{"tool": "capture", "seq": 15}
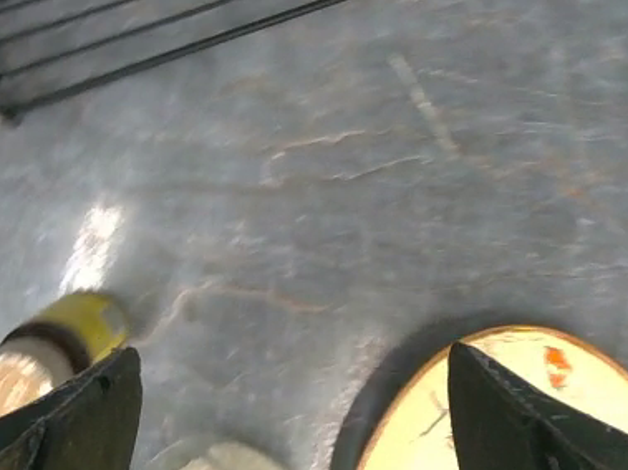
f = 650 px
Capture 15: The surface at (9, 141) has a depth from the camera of 34 cm.
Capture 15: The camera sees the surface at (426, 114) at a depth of 38 cm.
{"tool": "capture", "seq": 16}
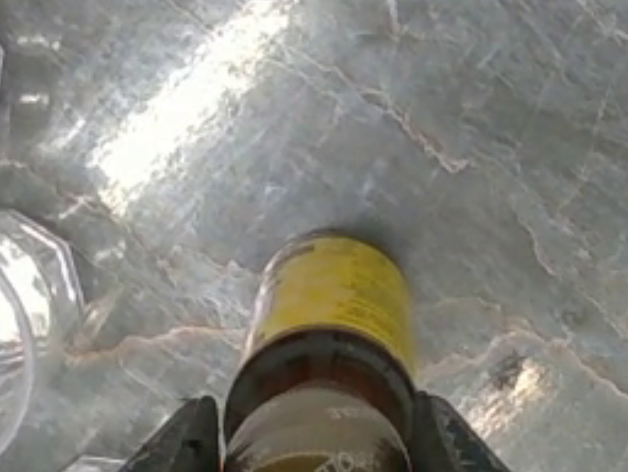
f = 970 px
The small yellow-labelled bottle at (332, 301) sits 19 cm from the camera.
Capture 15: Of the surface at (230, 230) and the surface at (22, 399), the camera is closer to the surface at (22, 399).
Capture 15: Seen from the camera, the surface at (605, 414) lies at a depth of 38 cm.
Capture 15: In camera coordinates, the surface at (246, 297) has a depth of 36 cm.
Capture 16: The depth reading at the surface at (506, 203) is 27 cm.
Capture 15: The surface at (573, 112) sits 40 cm from the camera.
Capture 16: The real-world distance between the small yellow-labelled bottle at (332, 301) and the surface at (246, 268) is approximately 9 cm.
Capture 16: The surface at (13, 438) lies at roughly 29 cm from the camera.
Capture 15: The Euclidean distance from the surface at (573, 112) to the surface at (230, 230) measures 22 cm.
